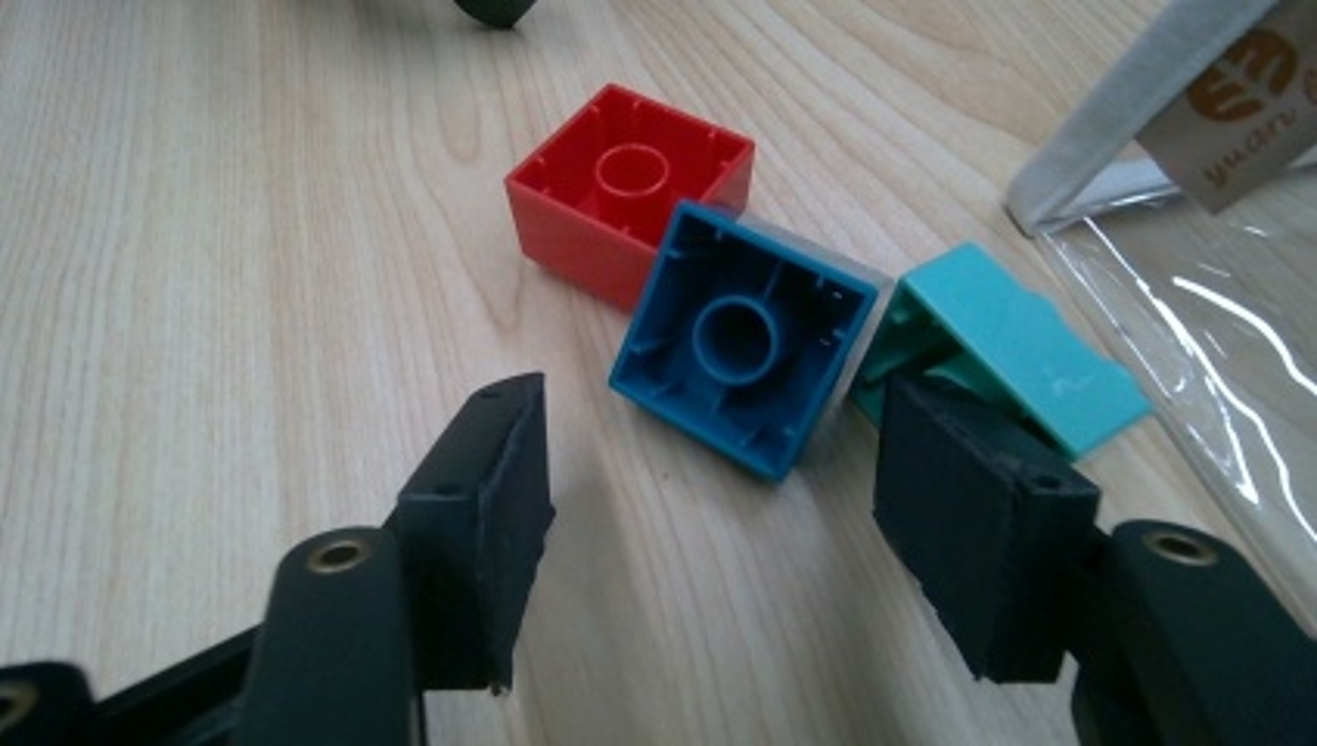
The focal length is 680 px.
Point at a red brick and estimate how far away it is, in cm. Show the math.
Position in the image: (628, 188)
Opposite edges: (544, 267), (702, 121)
Apparent size = sqrt((702 - 544)**2 + (267 - 121)**2) = 215 px
True size ~ 3.9 cm
Distance = focal length * true size / apparent size = 680 * 3.9 / 215 = 12.3 cm
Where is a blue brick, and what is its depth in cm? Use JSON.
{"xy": [747, 359], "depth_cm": 9.8}
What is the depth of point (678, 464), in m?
0.111
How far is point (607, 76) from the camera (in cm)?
16.4
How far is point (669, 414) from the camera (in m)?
0.103
